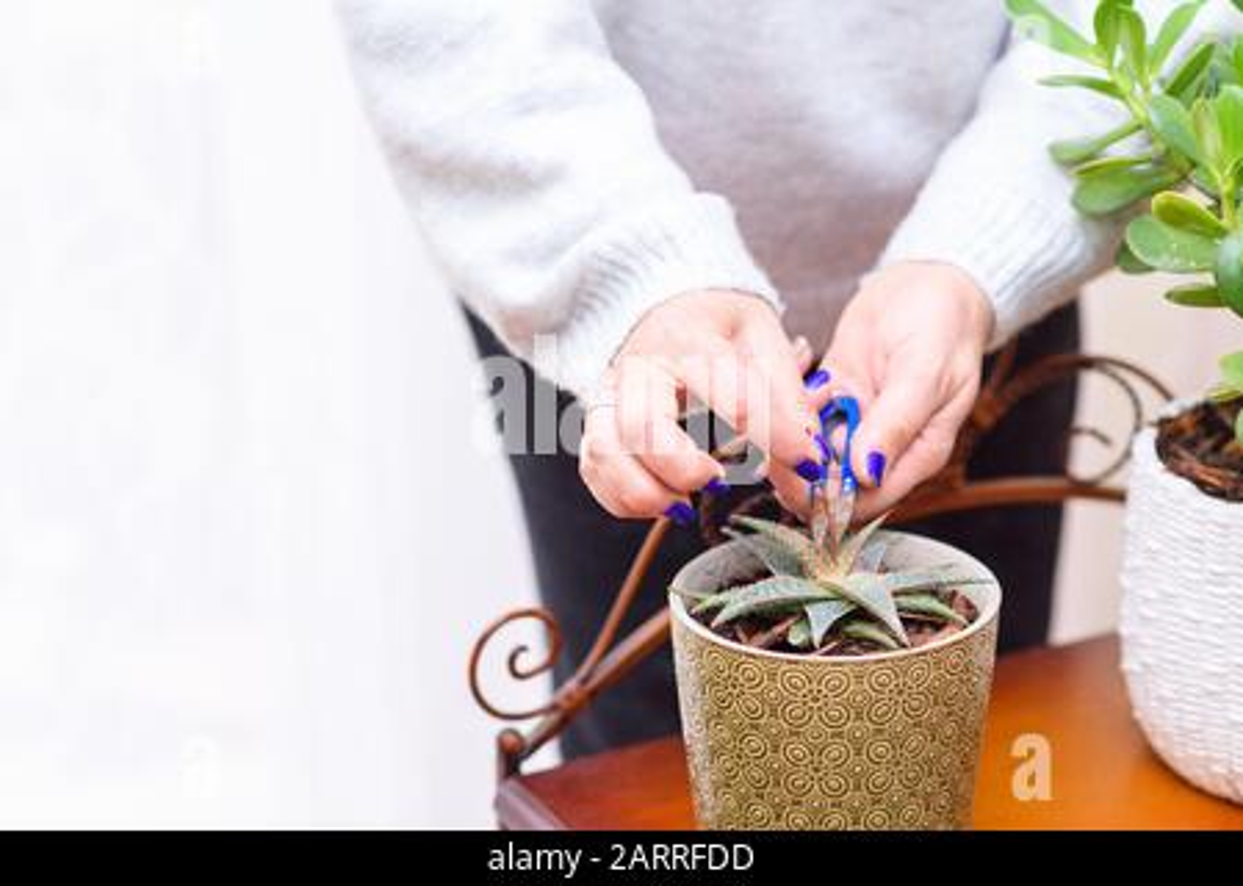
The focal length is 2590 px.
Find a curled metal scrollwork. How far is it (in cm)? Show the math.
Pixel: (712, 524)
Opposite edges: (480, 701), (1150, 375)
Size in the image = √((1150 - 480)² + (701 - 375)²) = 745 px
Real size ≈ 39.3 cm
Depth = focal length × real size / size in the image = 2590 × 39.3 / 745 = 136.6 cm
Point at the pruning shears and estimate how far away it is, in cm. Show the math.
Pixel: (848, 483)
Opposite edges: (834, 549), (842, 397)
Size in the image = √((842 - 834)² + (549 - 397)²) = 152 px
Real size ≈ 6.7 cm
Depth = focal length × real size / size in the image = 2590 × 6.7 / 152 = 114.2 cm
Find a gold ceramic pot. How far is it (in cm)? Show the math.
Pixel: (834, 715)
Opposite edges: (682, 718), (984, 712)
Size in the image = √((984 - 682)² + (718 - 712)²) = 302 px
Real size ≈ 12.7 cm
Depth = focal length × real size / size in the image = 2590 × 12.7 / 302 = 108.9 cm
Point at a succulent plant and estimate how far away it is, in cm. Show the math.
Pixel: (829, 591)
Opposite edges: (685, 593), (981, 582)
Size in the image = √((981 - 685)² + (593 - 582)²) = 296 px
Real size ≈ 12.8 cm
Depth = focal length × real size / size in the image = 2590 × 12.8 / 296 = 112.0 cm
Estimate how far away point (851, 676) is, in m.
1.071
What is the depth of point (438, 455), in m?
1.892
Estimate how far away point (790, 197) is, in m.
1.407
